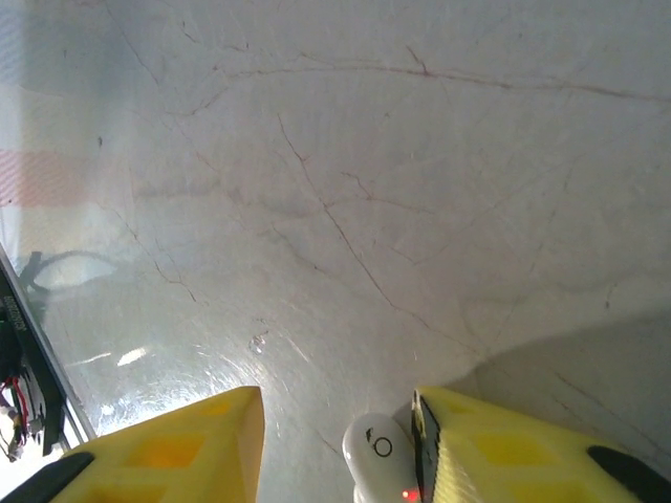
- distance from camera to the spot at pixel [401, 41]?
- It's roughly 8.8 centimeters from the lens.
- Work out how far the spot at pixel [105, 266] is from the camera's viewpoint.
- It's roughly 21.1 centimeters from the lens.
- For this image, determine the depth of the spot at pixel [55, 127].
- It's roughly 23.7 centimeters from the lens.
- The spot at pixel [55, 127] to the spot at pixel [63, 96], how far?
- I get 2.3 centimeters.
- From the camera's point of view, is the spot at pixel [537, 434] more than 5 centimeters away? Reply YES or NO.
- YES
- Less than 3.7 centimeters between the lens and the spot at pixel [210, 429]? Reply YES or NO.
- NO
